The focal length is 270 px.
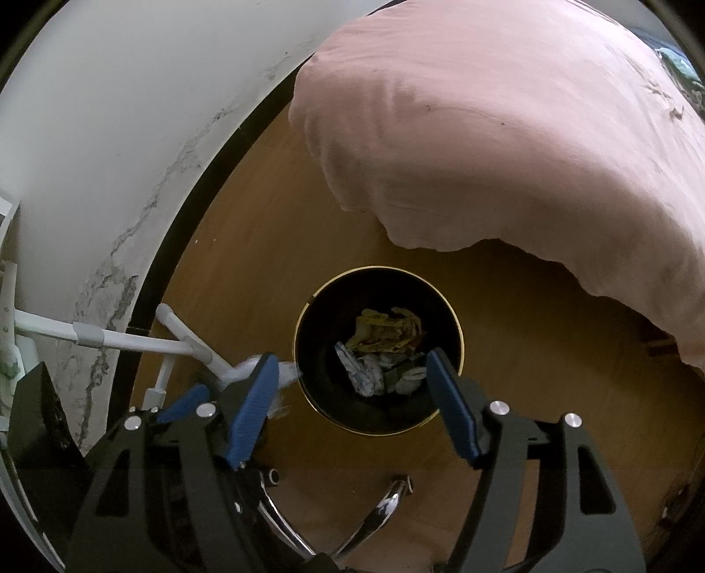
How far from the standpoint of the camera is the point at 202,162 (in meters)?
0.726

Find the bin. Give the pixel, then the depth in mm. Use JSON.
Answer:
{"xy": [381, 351], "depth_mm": 537}

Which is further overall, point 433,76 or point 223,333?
point 223,333

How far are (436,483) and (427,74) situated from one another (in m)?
0.775

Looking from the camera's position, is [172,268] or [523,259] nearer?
[523,259]

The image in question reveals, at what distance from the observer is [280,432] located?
0.598m

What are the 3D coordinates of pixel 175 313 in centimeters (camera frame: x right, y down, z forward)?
(-58.4, 7.6, 73.9)

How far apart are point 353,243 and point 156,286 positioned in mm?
685

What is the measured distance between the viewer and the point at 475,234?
35.0 cm

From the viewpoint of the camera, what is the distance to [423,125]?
0.251m

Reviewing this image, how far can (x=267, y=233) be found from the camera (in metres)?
0.736

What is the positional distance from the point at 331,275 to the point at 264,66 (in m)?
0.846

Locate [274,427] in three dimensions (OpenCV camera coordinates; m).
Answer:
(-0.203, 0.349, 0.604)

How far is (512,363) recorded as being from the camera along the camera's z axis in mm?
529

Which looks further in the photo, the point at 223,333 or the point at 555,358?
the point at 223,333

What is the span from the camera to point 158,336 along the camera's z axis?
2.417 feet

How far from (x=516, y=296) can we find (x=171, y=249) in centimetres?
103.2

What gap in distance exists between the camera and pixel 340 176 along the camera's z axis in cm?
40.7
